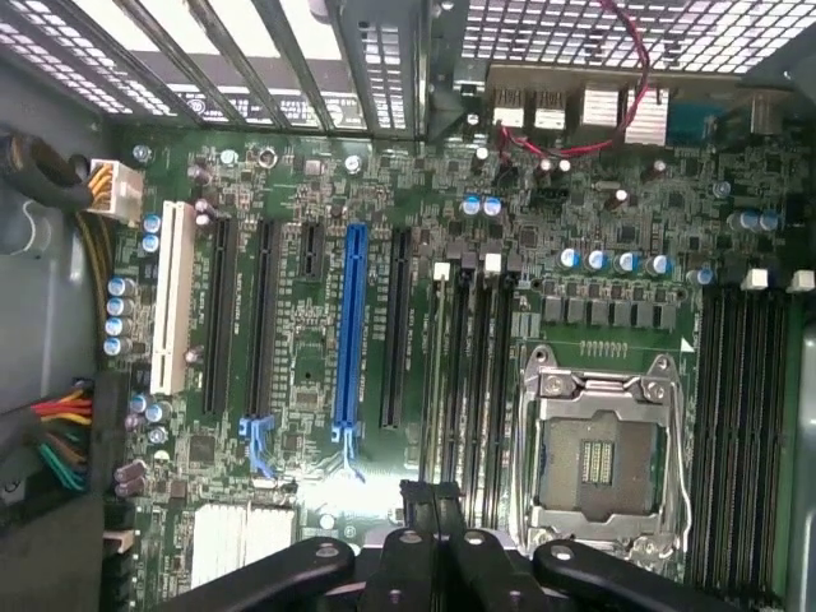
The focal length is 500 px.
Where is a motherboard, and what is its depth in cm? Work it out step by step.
Pixel: (364, 318)
Endpoints: (126, 368), (697, 376)
Span in the image = √((697 - 126)² + (376 - 368)²) = 571 px
Real span ≈ 26.5 cm
Distance = focal length × real span / span in the image = 500 × 26.5 / 571 = 23.2 cm
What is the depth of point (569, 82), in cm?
20.6
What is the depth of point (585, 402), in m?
0.223
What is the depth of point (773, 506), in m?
0.226
